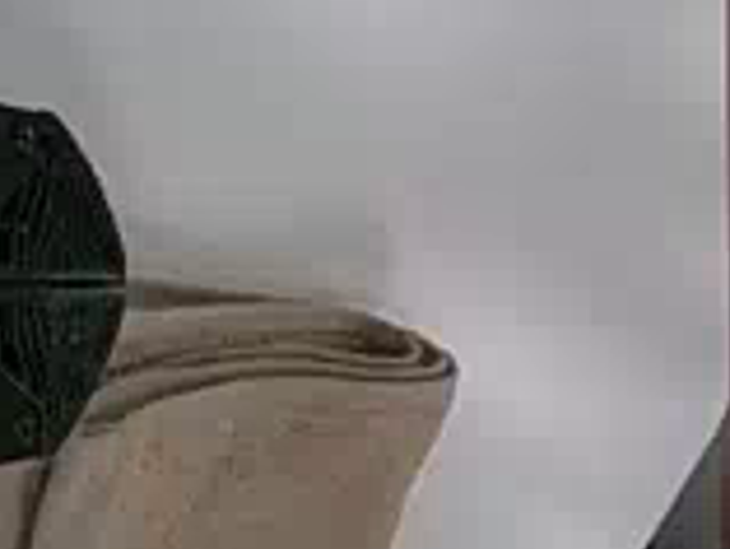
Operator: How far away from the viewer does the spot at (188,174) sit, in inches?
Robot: about 11.6 in
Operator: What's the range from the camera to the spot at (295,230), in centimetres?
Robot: about 34.0 cm
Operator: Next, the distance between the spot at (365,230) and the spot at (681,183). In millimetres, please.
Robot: about 310 mm
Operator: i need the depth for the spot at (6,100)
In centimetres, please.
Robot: about 24.1 cm
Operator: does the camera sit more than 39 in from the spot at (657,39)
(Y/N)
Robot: N
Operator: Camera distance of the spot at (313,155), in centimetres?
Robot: about 33.2 cm
